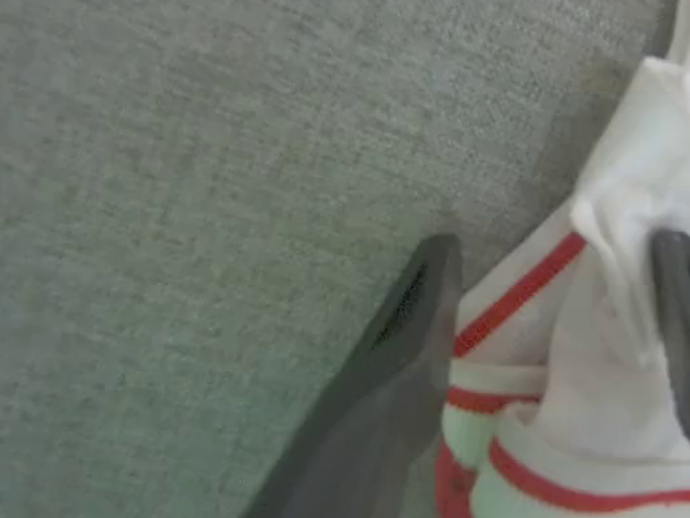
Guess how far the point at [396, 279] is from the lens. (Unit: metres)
0.107
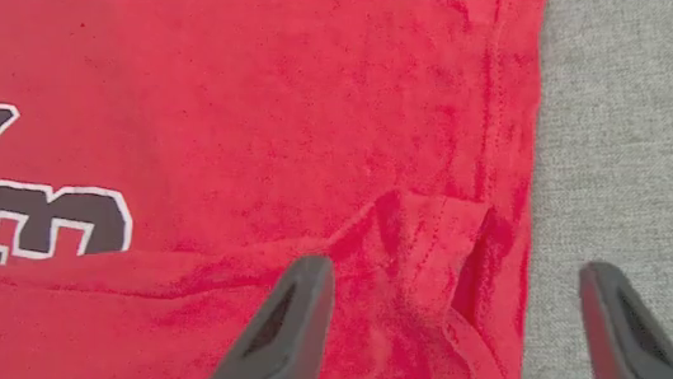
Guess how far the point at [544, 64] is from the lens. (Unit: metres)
0.194
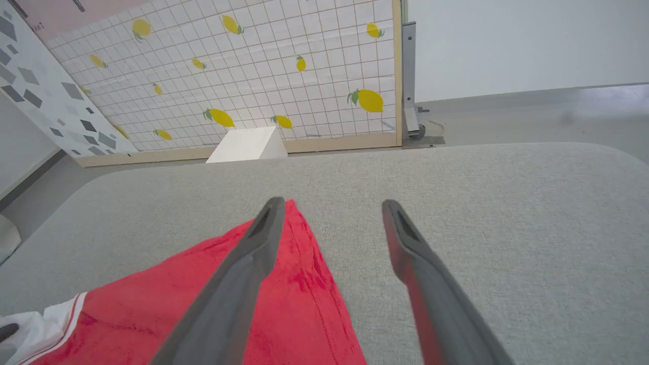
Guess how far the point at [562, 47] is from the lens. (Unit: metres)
0.797
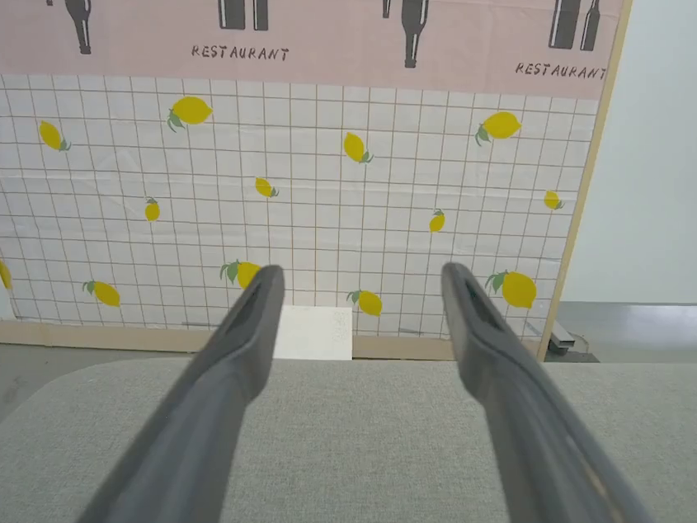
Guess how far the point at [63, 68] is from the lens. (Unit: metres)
0.720
